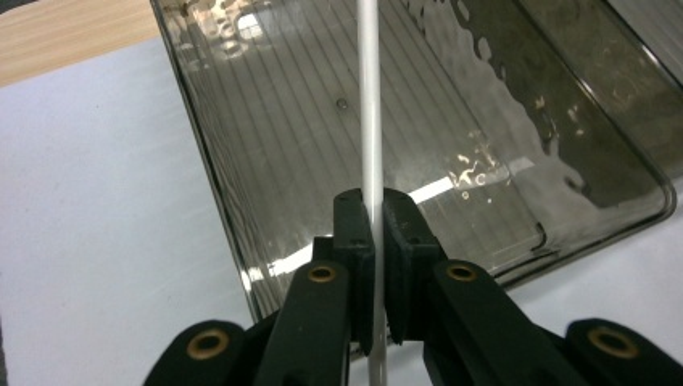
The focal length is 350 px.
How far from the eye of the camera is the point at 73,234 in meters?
0.197

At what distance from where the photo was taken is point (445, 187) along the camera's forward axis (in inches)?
8.09

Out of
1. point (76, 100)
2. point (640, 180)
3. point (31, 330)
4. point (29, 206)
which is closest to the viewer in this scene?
point (640, 180)

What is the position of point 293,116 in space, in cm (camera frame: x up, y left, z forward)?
(4.8, 2.9, 22.0)

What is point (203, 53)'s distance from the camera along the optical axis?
0.237 meters

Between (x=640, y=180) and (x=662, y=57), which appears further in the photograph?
(x=662, y=57)

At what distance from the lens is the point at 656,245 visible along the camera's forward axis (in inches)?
7.74

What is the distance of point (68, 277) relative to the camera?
0.189 metres

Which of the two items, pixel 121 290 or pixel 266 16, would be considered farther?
pixel 266 16

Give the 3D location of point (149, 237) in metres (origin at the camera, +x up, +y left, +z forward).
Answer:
(-0.025, 0.108, 0.197)

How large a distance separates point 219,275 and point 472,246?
0.141m

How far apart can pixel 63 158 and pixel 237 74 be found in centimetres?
11.8

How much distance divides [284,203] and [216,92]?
90 mm

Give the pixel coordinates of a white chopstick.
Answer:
[369,103]

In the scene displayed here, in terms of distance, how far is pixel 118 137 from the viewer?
217 millimetres

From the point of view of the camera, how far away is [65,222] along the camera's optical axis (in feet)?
0.653

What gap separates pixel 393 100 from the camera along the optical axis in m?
0.224

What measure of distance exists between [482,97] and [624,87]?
0.223ft
